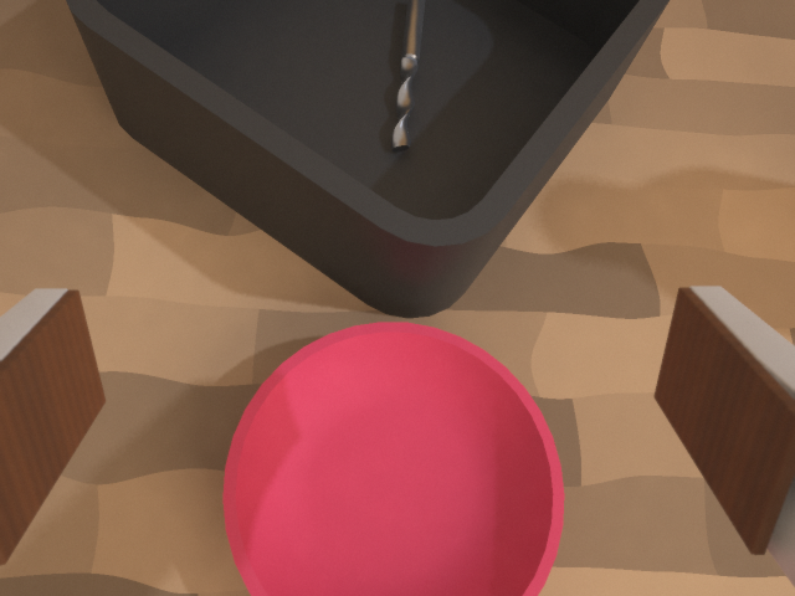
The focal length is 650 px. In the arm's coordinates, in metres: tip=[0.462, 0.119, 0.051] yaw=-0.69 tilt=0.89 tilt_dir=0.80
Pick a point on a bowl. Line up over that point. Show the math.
Bowl: at (393, 472)
Where the gripper would land, going straight down: (355, 437)
Offset right in the image ≈ 0.010 m
Offset up in the image ≈ -0.009 m
Image right, in the arm's axes = (cos(yaw), sin(yaw)) = (cos(-0.69), sin(-0.69)) = (0.771, -0.637)
Image up, in the arm's axes = (-sin(yaw), cos(yaw)) = (0.637, 0.771)
Move = offset right × image right + offset up × image up = 0.010 × (0.771, -0.637) + (-0.009) × (0.637, 0.771) = (0.002, -0.013) m
Goal = tip + move = (0.462, 0.119) + (0.002, -0.013) = (0.464, 0.106) m
Distance to move = √(0.002² + (-0.013)²) = 0.013 m
Lined up to begin with (within 0.02 m)? 0.013 < 0.02, so yes
